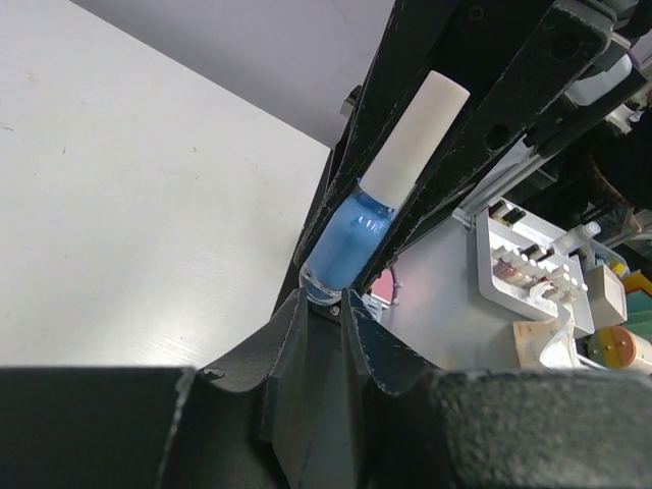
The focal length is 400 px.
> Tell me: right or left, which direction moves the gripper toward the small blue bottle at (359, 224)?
right
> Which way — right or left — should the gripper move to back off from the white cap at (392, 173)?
left
